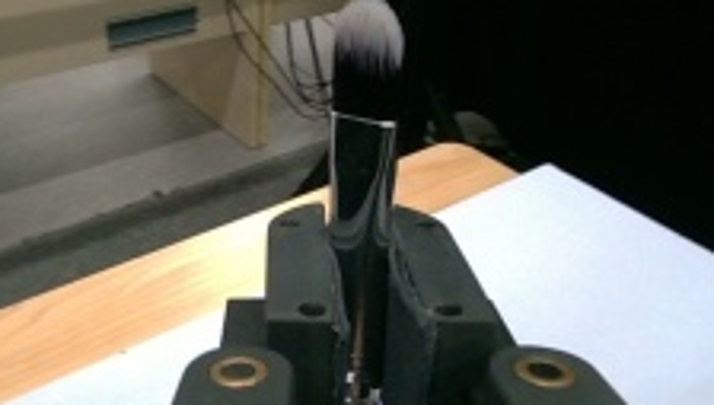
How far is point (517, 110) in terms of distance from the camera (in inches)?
63.19

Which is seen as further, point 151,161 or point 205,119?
point 205,119

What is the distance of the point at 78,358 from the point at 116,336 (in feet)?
0.092

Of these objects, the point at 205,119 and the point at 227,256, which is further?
the point at 205,119

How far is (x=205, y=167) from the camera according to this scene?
1.752 m

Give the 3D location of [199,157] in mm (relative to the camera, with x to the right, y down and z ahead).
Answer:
(-416, -117, 1788)

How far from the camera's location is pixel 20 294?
129.9 cm

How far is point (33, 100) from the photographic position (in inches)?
76.79

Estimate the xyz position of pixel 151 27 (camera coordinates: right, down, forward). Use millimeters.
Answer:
(-452, -384, 1487)

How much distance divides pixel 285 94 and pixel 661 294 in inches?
58.12

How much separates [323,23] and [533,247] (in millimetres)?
1512

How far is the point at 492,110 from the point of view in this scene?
1668 millimetres

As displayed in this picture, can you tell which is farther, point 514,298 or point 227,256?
point 227,256

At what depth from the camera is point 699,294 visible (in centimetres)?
49.4

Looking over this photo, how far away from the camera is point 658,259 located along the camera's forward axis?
1.713ft

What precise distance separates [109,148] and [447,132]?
34.39 inches

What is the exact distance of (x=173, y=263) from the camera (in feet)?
1.612

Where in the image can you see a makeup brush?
(361, 141)
